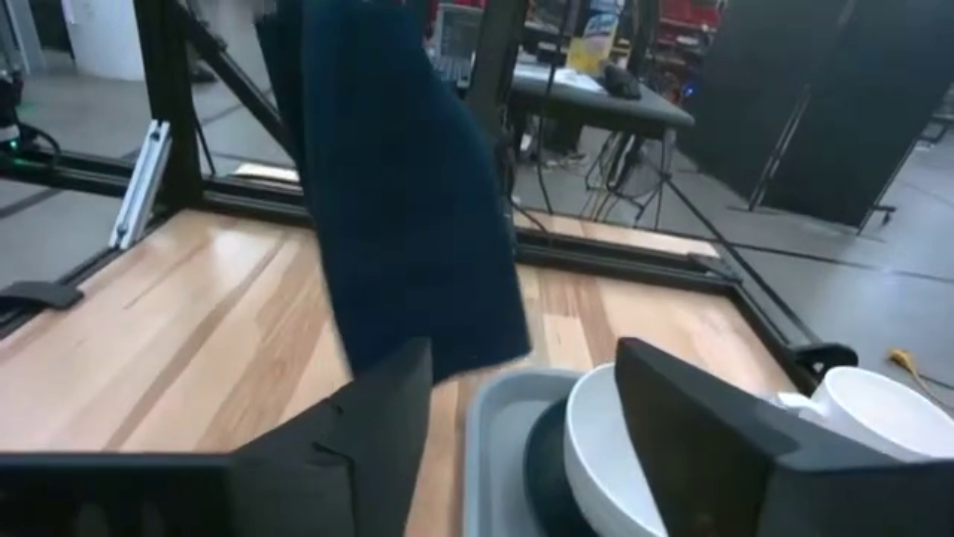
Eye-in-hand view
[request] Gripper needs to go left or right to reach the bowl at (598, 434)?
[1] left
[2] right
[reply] [2] right
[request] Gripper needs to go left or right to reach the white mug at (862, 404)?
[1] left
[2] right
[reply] [2] right
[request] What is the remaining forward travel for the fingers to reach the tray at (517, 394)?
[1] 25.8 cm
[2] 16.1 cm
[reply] [1] 25.8 cm
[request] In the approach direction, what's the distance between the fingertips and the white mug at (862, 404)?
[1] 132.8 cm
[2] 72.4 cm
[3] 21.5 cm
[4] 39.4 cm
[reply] [3] 21.5 cm
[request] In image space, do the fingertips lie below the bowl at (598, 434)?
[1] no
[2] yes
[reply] [1] no
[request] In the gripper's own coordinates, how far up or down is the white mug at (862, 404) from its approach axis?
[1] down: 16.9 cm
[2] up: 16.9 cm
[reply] [1] down: 16.9 cm
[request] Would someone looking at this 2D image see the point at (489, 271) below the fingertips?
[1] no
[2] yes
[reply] [1] no
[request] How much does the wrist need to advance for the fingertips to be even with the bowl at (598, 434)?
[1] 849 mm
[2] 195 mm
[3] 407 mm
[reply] [2] 195 mm
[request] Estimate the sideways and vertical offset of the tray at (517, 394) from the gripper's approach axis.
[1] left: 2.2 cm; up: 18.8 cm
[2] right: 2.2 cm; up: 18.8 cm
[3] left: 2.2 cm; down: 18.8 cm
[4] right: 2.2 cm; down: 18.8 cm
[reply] [4] right: 2.2 cm; down: 18.8 cm
